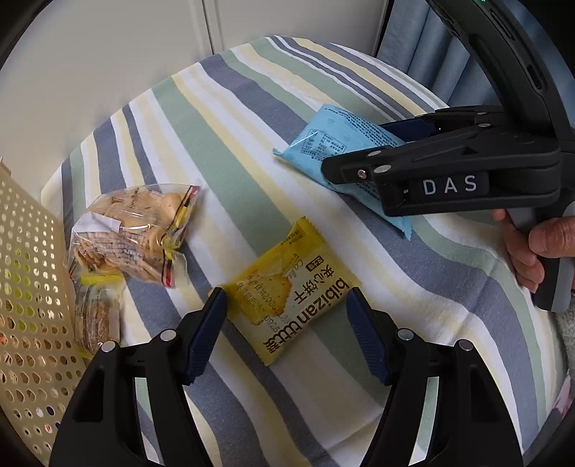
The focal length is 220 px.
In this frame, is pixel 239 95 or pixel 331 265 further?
pixel 239 95

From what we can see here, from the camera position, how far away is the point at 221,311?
101mm

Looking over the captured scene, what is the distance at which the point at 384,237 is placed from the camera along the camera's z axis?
0.132 metres

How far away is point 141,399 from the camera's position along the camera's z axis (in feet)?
0.298

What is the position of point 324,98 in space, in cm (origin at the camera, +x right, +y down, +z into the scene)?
(3.7, -12.8, 17.6)

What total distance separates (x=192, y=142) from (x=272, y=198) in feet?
0.277

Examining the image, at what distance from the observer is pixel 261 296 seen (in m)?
0.113

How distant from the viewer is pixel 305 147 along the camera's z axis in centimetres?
13.6

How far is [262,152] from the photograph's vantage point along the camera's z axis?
0.495 feet

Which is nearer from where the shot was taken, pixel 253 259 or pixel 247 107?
pixel 253 259

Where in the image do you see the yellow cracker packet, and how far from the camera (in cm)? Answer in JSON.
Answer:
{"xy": [288, 287], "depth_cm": 11.5}

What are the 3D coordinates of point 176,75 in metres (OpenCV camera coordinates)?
(-0.128, -0.190, 0.187)

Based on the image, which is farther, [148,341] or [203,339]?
[148,341]

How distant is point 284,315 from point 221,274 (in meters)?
0.043

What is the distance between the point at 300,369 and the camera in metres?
0.104

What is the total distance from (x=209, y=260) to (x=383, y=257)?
106mm

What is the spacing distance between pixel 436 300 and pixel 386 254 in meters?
0.048

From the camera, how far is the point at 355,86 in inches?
7.36
